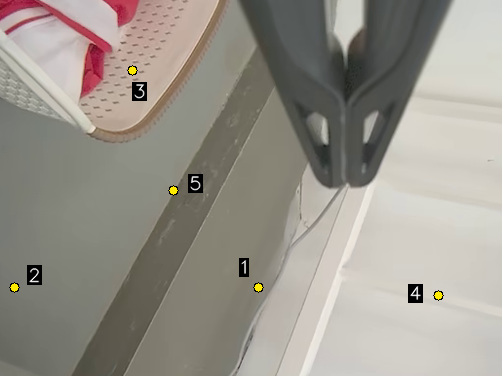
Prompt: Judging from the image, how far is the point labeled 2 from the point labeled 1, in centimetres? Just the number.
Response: 45.4

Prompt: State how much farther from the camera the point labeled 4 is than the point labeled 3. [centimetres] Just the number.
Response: 14.6

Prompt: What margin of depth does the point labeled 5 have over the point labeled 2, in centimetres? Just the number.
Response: 20.0

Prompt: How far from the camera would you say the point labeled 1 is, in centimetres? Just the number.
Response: 94.5

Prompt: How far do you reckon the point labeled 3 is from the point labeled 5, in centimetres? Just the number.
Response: 26.3

